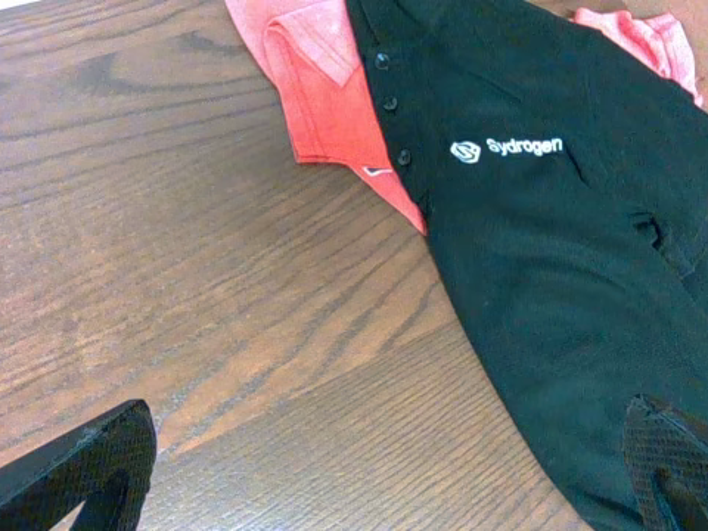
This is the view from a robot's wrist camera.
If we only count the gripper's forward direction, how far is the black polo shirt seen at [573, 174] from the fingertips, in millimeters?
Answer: 281
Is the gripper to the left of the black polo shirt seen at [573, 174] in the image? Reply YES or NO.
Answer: YES
